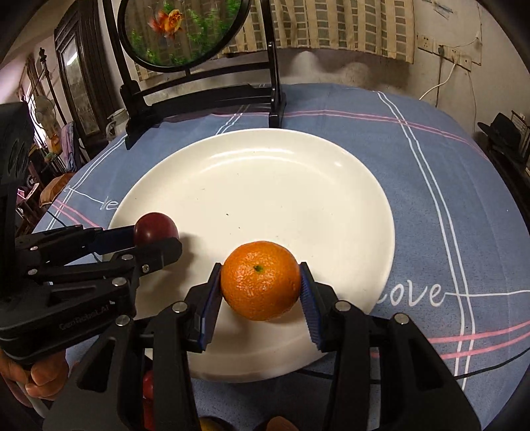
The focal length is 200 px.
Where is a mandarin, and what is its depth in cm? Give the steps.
Position in the image: (260, 274)
Opposite edges: (220, 280), (300, 280)
Apparent size = 300 - 220 = 80 px
Physical size: about 4.1 cm
Depth = focal length * physical size / apparent size = 200 * 4.1 / 80 = 10.2 cm
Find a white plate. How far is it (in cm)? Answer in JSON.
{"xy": [291, 189], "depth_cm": 19.7}
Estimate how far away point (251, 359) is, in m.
0.094
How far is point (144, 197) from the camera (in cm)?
20.1
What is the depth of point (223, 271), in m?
0.103
